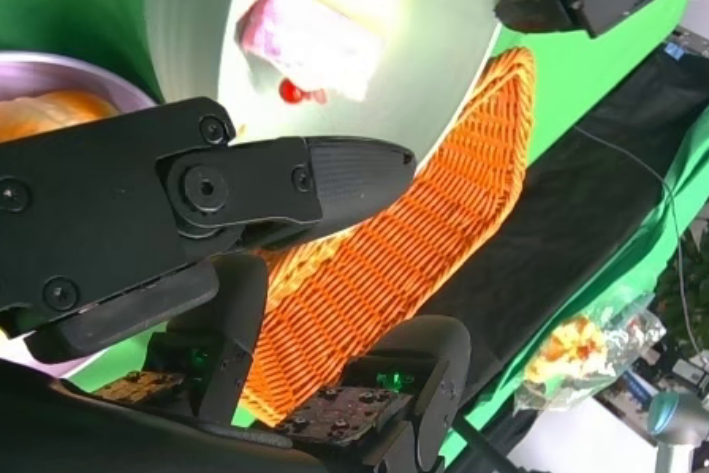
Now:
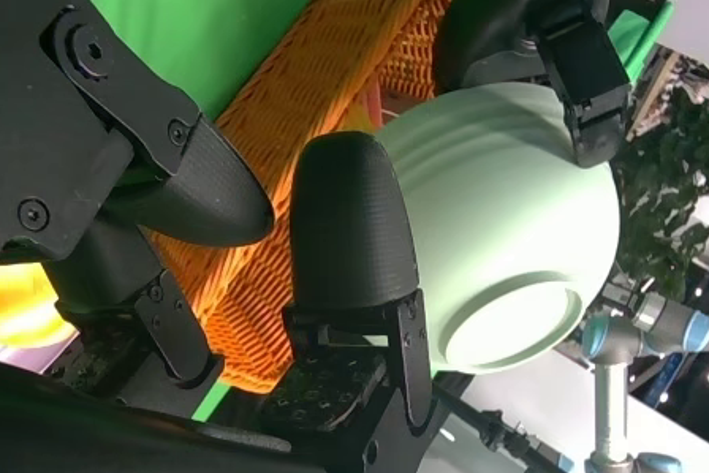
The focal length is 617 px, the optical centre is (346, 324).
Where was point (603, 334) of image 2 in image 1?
[671, 411]
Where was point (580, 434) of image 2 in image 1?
out of view
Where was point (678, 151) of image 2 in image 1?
out of view
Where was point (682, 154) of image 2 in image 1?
out of view
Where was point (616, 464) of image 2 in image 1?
out of view
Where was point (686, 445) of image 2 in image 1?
out of view
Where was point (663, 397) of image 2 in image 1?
out of view
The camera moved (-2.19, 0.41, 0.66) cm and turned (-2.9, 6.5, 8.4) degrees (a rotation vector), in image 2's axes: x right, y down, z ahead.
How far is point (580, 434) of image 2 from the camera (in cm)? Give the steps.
Match in image 1: out of view, so can't triangulate
Depth by eye ≈ 195.0 cm
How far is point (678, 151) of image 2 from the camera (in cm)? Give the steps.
Match in image 1: out of view, so can't triangulate
Depth by eye ≈ 399.5 cm
